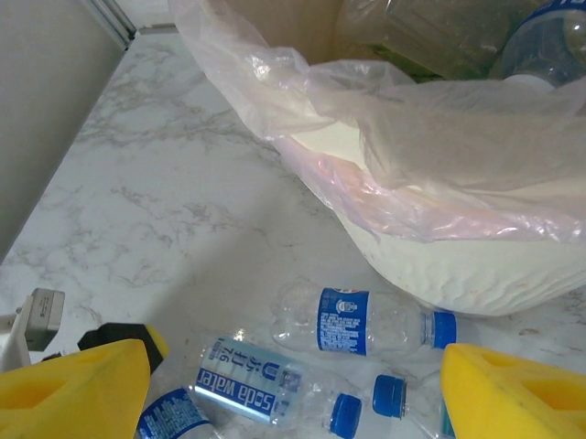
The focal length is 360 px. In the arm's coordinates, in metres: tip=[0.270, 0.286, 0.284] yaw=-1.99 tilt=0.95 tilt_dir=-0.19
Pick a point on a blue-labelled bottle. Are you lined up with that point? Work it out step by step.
Blue-labelled bottle: at (385, 326)
Going straight down, the gripper lands at: (383, 394)
Gap right in the image ≈ 0.008 m
Gap up in the image ≈ 0.051 m
Image right, in the arm's axes = (cos(yaw), sin(yaw)) = (cos(-1.99), sin(-1.99)) = (-0.407, -0.913)
Image up, in the arm's axes = (-sin(yaw), cos(yaw)) = (0.913, -0.407)
Move = gap right * image right + gap up * image up = 0.008 * (-0.407, -0.913) + 0.051 * (0.913, -0.407) = (0.043, -0.028) m
Goal = tip + move = (0.270, 0.286) + (0.043, -0.028) = (0.313, 0.258) m
Length of the move = sqrt(0.043^2 + (-0.028)^2) = 0.051 m
Lined up (within 0.02 m)? 0.051 >= 0.02, so no
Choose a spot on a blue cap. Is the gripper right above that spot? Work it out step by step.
Blue cap: at (344, 421)
Going straight down, the gripper lands at: (383, 394)
Gap right in the image ≈ -0.033 m
Gap up in the image ≈ -0.019 m
Image right, in the arm's axes = (cos(yaw), sin(yaw)) = (cos(-1.99), sin(-1.99)) = (-0.407, -0.913)
Image up, in the arm's axes = (-sin(yaw), cos(yaw)) = (0.913, -0.407)
Move = gap right * image right + gap up * image up = -0.033 * (-0.407, -0.913) + (-0.019) * (0.913, -0.407) = (-0.004, 0.038) m
Goal = tip + move = (0.270, 0.286) + (-0.004, 0.038) = (0.266, 0.324) m
Length of the move = sqrt((-0.004)^2 + 0.038^2) = 0.038 m
Lined up (within 0.02 m)? 0.038 >= 0.02, so no
